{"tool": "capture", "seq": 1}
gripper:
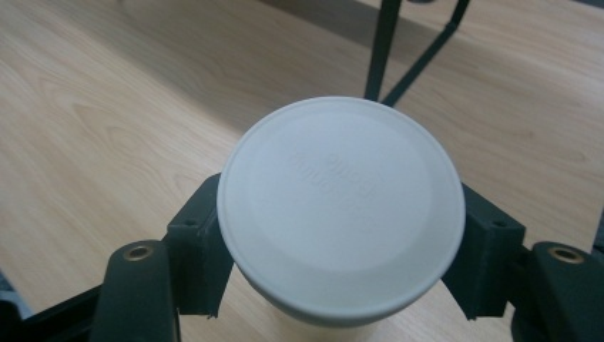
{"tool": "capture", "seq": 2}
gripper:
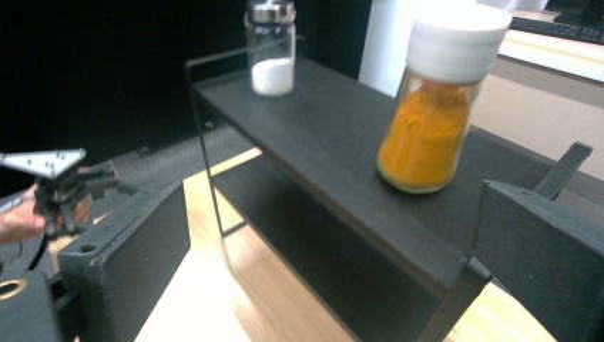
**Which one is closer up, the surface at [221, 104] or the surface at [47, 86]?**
surface at [221, 104]

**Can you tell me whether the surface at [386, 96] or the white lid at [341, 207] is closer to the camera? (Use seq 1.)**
white lid at [341, 207]

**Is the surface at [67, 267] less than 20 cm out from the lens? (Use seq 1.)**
No.

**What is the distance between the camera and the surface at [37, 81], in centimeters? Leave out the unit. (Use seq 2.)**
86.6

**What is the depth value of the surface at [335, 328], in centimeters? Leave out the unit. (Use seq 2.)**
55.0

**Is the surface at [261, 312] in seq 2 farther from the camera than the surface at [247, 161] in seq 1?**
Yes.

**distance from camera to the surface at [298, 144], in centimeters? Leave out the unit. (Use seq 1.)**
8.8

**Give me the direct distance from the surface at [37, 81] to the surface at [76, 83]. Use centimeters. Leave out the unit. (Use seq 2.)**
9.0

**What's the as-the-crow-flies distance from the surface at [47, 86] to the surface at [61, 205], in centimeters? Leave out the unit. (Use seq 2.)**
60.2

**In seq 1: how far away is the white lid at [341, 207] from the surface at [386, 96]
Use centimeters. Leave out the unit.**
38.8

